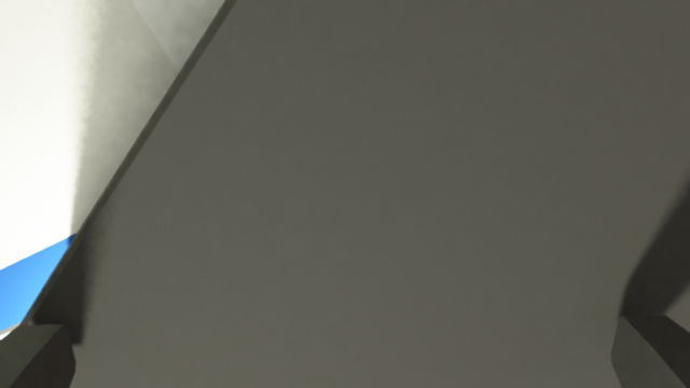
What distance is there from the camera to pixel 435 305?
0.097m

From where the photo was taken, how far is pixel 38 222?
0.487 ft

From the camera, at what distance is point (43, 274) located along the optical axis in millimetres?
156

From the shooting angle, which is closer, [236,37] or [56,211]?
[236,37]

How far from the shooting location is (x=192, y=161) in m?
0.084

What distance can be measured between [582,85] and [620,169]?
0.56 inches

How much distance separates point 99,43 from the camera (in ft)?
0.422

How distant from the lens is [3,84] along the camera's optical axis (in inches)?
5.20

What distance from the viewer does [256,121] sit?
0.268ft

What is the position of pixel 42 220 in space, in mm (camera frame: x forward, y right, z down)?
(148, -71, 6)

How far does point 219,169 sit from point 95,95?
2.48 inches

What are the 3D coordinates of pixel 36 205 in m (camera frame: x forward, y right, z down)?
(0.146, -0.071, 0.003)

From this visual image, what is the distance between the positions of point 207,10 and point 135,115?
0.028 m

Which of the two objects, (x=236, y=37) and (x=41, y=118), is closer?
(x=236, y=37)

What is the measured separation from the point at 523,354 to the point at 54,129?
0.106 meters

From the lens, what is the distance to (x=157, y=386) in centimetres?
10.4

